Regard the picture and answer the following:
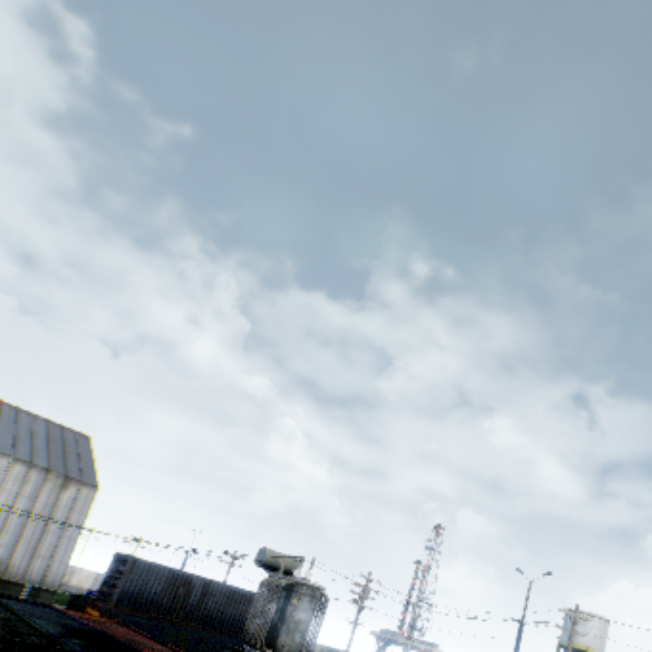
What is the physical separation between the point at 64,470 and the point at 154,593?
2715 centimetres

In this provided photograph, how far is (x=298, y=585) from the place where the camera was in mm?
21547

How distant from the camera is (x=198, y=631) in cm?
3592

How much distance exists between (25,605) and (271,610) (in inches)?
411

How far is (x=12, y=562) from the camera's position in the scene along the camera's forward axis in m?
52.5

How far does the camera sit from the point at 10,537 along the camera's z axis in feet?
175

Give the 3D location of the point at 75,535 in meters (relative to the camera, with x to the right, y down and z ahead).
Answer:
(-21.66, 19.35, 56.20)

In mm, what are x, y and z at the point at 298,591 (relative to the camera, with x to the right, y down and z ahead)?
(-989, 9842, 21403)

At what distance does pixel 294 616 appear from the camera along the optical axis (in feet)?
67.7

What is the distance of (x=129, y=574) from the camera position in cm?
3486

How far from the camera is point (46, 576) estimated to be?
53.4 metres

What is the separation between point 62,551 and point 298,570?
3973 cm

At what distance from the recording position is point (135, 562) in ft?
115

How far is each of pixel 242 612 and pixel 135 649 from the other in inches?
812

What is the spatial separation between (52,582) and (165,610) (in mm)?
23277

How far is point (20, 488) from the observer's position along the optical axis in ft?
182

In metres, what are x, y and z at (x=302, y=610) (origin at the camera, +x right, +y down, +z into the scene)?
(-0.86, 10.44, 21.07)
